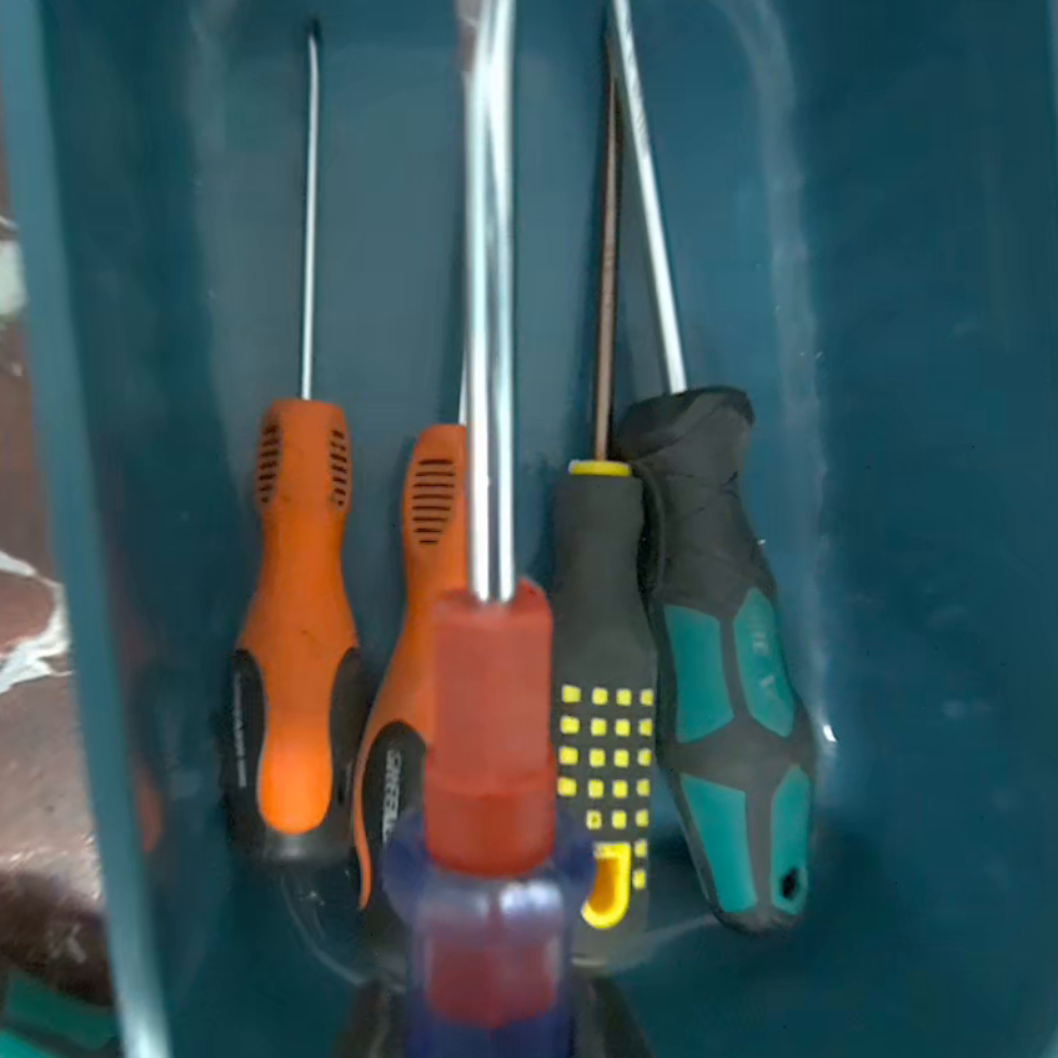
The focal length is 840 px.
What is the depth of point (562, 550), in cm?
17.5
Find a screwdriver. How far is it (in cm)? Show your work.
Position in the image: (740, 746)
Edges: (621, 420), (747, 396)
Span in pixels = √((747 − 621)² + (420 − 396)²) = 128 px
Physical span ≈ 2.7 cm
Distance from the camera = focal length × physical span ÷ span in pixels = 840 × 2.7 ÷ 128 = 17.7 cm
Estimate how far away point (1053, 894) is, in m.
0.169
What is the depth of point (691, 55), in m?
0.187
